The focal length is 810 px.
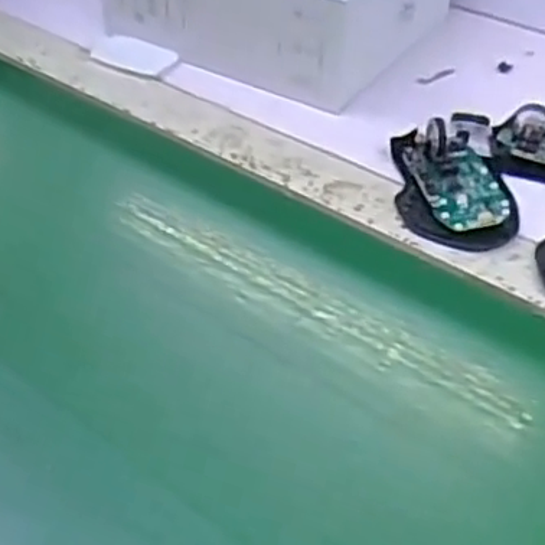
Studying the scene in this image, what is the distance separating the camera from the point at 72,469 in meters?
0.392

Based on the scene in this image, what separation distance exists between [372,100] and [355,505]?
35.7 cm

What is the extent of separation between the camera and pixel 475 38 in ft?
2.349

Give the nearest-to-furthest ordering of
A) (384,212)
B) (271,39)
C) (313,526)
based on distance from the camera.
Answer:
(313,526) → (384,212) → (271,39)

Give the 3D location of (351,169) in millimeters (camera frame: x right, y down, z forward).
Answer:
(53, -70, 580)

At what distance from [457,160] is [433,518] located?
0.857 ft

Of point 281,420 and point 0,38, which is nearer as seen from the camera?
point 281,420

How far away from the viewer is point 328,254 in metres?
0.519

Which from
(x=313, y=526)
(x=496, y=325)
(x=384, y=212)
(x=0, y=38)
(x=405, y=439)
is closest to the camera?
(x=313, y=526)

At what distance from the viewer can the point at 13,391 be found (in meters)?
0.425

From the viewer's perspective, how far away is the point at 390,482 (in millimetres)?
403

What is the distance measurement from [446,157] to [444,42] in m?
0.181

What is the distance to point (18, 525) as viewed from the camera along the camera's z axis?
37.2 cm

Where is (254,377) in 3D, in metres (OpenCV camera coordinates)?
(-0.010, 0.057, 0.438)

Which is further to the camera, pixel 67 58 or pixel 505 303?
pixel 67 58

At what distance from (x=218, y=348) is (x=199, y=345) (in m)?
0.011

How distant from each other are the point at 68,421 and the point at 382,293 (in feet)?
0.659

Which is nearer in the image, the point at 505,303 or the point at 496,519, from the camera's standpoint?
the point at 496,519

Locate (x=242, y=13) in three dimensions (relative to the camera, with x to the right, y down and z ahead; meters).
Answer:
(-0.024, -0.195, 0.630)

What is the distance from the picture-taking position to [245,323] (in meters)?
0.463

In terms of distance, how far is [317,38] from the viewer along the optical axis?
0.609 m

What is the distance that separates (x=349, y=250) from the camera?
1.713 feet

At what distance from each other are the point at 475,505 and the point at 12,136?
398 mm
